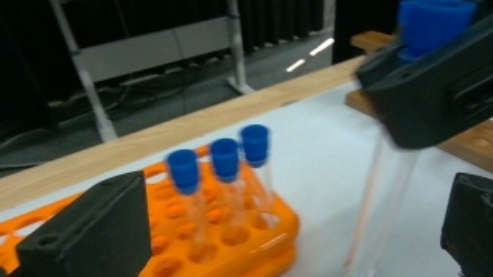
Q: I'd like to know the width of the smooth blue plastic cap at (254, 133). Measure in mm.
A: Roughly 13 millimetres
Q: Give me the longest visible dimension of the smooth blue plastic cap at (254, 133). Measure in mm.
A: Roughly 23 millimetres
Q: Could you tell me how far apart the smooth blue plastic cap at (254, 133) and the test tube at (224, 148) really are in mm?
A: Roughly 20 millimetres
